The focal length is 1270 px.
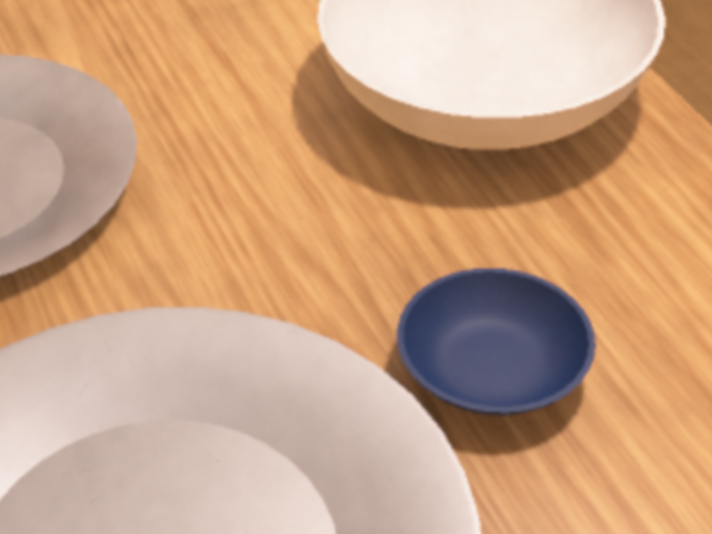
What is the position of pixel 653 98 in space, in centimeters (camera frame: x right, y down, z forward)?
(16.9, -9.6, 74.6)

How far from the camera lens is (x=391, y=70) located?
75.7 cm

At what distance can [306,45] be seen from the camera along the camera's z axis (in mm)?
789

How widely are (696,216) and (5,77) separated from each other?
1.304 feet

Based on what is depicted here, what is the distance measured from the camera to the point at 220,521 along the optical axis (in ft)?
1.744

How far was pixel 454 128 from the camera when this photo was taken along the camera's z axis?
65.7cm

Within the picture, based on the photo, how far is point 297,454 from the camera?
0.556 metres

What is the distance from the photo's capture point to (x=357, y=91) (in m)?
0.680

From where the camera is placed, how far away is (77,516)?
1.750 ft

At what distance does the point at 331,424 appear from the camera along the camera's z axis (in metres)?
0.561

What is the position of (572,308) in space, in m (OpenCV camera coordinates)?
(0.100, 0.020, 0.598)

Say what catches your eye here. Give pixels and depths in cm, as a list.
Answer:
- bowl [491,33]: 78.4 cm
